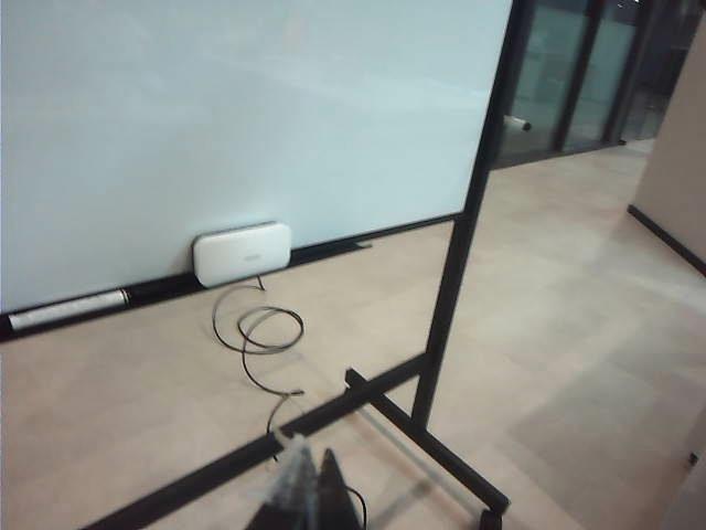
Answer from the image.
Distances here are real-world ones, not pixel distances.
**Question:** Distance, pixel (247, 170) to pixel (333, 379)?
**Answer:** 101 cm

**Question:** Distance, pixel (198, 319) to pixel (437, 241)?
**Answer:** 133 cm

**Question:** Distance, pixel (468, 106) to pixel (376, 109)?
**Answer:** 21 cm

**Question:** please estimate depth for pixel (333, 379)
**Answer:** 150 cm

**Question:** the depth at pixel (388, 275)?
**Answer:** 215 cm

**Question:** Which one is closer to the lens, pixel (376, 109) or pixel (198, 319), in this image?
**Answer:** pixel (376, 109)

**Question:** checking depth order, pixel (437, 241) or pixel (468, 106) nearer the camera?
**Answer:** pixel (468, 106)

